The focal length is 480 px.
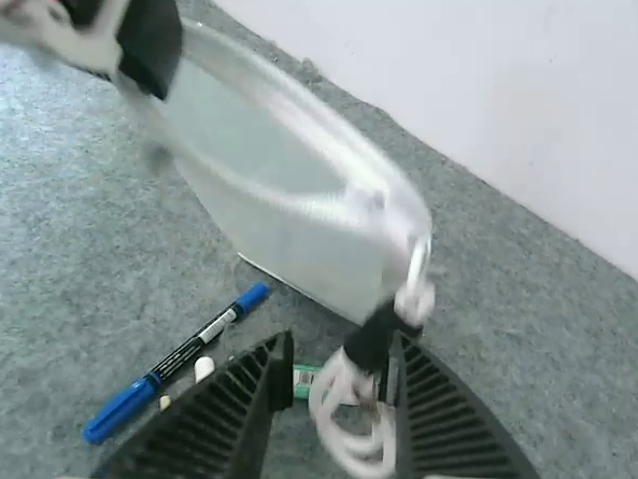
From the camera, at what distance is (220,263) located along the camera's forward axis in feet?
1.106

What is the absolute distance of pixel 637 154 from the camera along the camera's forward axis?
36.4cm

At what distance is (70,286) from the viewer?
1.026ft

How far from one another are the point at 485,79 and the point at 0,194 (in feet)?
1.303

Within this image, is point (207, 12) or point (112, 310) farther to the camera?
point (207, 12)

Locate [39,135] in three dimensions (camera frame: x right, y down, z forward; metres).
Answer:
(-0.232, -0.086, 0.411)

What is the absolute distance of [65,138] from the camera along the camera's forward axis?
41.2 centimetres

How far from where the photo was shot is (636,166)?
0.368 m

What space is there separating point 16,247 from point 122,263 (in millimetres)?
70

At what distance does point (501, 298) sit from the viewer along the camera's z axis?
0.353m

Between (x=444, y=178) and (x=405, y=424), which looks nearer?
(x=405, y=424)

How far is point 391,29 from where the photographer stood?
46.3cm

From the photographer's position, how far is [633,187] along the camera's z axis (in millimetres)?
377

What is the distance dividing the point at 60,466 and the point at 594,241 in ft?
1.378

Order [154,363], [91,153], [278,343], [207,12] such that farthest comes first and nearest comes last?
[207,12]
[91,153]
[154,363]
[278,343]

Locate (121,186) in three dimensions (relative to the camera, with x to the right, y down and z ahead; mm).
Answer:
(-152, -40, 378)

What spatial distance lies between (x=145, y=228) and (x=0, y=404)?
0.138 metres

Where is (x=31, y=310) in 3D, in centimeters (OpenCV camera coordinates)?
(-17.4, 4.3, 29.9)

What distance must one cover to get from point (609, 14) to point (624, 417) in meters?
0.273

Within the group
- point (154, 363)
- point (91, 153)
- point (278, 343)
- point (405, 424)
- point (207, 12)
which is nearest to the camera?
point (405, 424)

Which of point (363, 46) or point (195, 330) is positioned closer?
point (195, 330)

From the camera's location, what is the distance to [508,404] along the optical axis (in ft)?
0.989

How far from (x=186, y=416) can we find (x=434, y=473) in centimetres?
4.7
